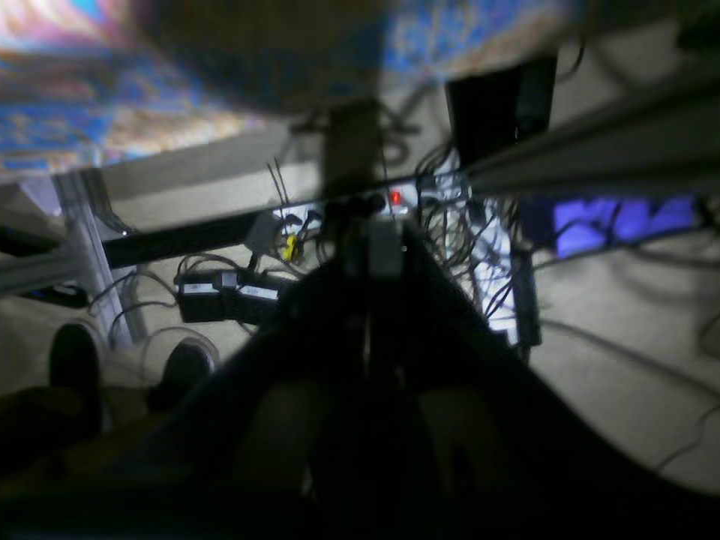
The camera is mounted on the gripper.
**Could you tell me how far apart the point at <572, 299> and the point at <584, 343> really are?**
Roughly 3.9 inches.

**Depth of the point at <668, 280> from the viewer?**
Roughly 29.0 inches.

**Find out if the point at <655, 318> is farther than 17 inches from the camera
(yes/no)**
Yes.

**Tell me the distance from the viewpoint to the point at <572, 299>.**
Roughly 30.8 inches.

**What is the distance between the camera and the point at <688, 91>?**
Roughly 7.2 inches.

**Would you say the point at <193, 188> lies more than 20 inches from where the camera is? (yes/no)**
Yes.

